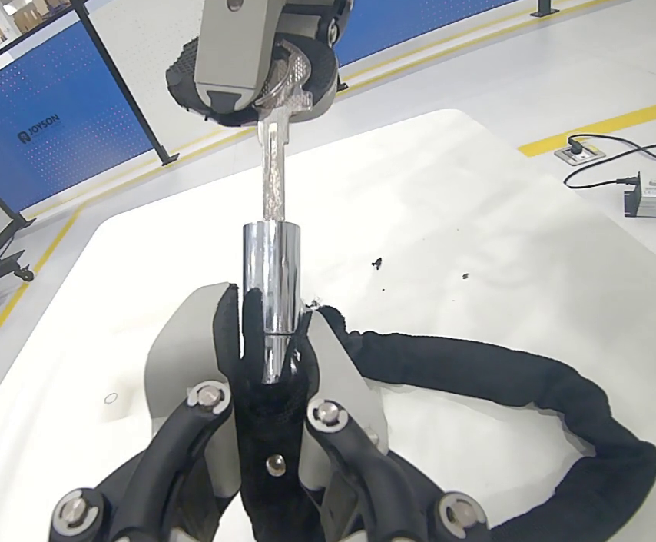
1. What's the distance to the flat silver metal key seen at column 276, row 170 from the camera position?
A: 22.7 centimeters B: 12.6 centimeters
B
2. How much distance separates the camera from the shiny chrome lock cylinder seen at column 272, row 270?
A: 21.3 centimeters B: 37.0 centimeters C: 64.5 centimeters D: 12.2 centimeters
D
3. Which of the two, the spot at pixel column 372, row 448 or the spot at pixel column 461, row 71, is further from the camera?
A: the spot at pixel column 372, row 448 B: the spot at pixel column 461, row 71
B
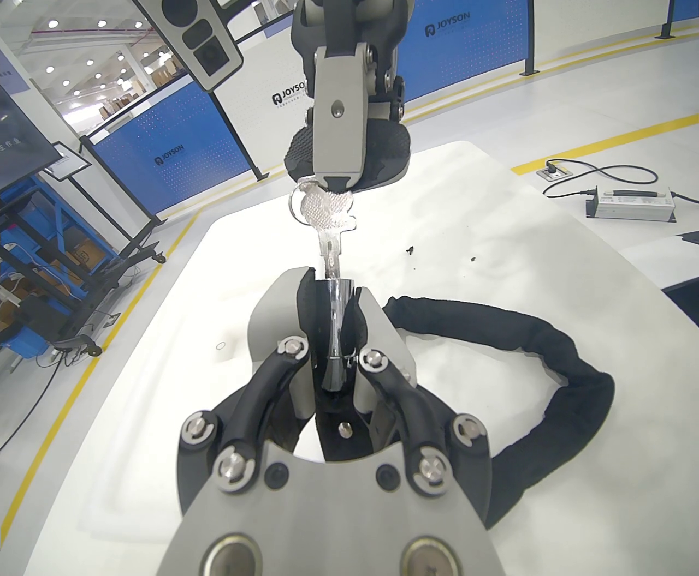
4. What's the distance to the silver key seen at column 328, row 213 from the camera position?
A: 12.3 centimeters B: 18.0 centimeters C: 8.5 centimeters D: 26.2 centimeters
A
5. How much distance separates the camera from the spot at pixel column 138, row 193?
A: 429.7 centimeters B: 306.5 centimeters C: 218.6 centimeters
B
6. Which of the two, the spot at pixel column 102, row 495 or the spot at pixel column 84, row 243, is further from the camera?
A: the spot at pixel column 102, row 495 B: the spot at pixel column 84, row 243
B
